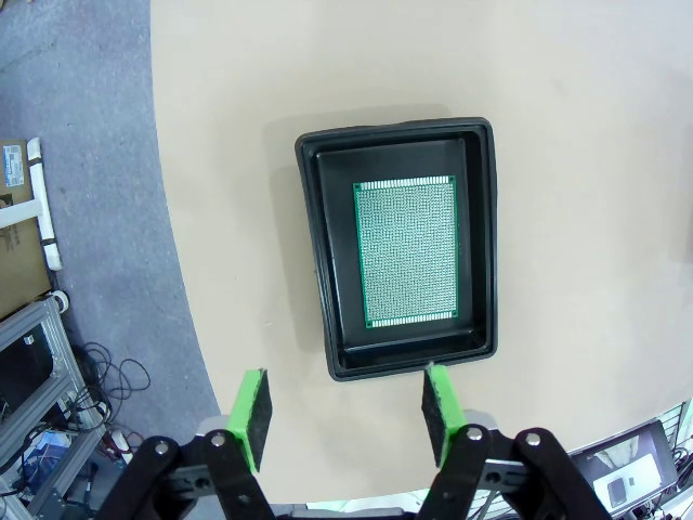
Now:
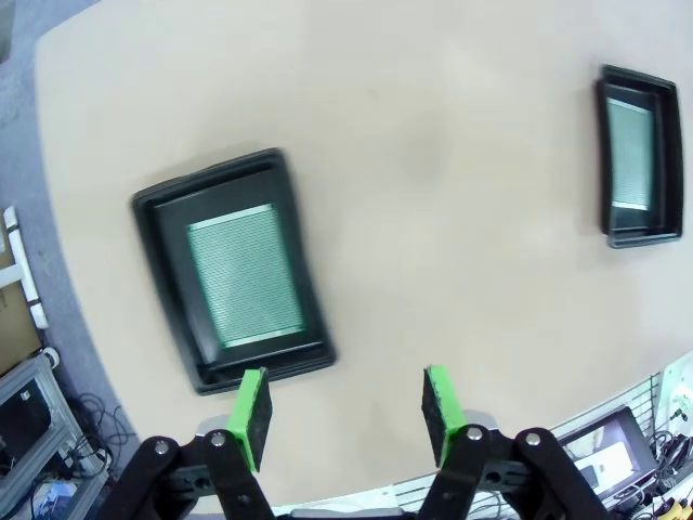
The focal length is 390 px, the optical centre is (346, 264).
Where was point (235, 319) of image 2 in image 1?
[388, 297]
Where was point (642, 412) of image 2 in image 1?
[669, 426]
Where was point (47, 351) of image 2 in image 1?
[56, 294]
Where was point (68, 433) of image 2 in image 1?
[70, 383]
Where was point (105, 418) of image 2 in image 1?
[110, 371]
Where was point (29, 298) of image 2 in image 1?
[44, 237]
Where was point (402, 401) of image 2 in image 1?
[519, 396]
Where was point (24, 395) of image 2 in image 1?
[28, 340]
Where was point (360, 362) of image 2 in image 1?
[496, 354]
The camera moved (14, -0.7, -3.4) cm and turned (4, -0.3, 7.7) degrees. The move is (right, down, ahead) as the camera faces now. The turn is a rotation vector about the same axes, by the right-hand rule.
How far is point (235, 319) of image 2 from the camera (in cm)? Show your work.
Same point in image 1: (388, 297)
Lens distortion: small
With the camera's turn undone = (388, 297) rotated by (-4, 0.3, -7.7) degrees = (396, 318)
Parallax in x = 396 - 235 = 161 px
Pixels from centre = 396 - 346 = 50 px
Depth = (focal length * move right - pixels from centre * move ahead) / parallax = (390 * 14 - 50 * (-3.4)) / 161 = (5460 - (-170)) / 161 = 5630 / 161 = 35.0 cm
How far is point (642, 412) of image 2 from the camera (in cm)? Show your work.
Same point in image 1: (669, 426)
Lens distortion: too large to triangulate
Depth by eye ~ 59.5 cm
